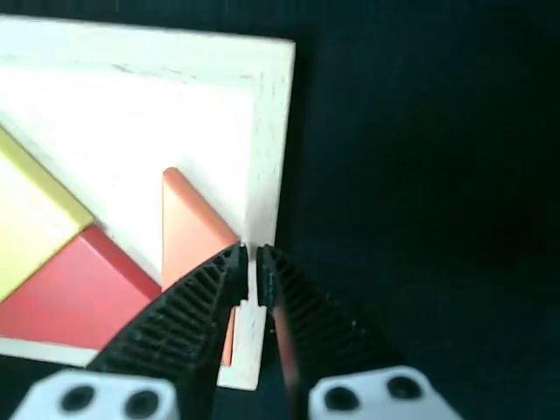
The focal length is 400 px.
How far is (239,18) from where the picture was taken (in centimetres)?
10.9

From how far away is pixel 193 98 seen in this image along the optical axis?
0.116 m

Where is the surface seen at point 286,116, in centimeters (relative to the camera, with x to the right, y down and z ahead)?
(0.3, -2.5, 11.4)

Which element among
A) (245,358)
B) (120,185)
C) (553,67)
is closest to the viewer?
(553,67)

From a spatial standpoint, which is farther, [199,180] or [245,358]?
[245,358]

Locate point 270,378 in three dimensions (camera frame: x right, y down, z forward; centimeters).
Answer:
(-0.2, 7.0, 15.9)

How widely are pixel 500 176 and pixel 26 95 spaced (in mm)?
144

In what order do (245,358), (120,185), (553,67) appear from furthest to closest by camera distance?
1. (245,358)
2. (120,185)
3. (553,67)

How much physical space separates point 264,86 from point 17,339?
5.35 inches

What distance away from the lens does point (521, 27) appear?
4.12 inches

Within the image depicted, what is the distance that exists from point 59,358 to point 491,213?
16.5 centimetres

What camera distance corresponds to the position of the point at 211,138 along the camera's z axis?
12.0 cm

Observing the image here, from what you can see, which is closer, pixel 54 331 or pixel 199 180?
pixel 199 180

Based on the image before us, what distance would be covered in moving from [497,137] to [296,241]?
0.068m

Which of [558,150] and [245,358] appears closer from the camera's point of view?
[558,150]

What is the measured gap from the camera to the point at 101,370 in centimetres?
8.0

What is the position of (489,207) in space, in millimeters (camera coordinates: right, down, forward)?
(67, 1, 125)

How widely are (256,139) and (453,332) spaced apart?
0.099 metres

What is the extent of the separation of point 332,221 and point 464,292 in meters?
0.053

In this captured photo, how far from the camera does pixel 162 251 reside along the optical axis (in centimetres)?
13.3

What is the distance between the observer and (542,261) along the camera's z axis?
13.1cm

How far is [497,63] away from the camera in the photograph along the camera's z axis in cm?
10.9

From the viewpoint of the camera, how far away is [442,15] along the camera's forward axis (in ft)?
0.345
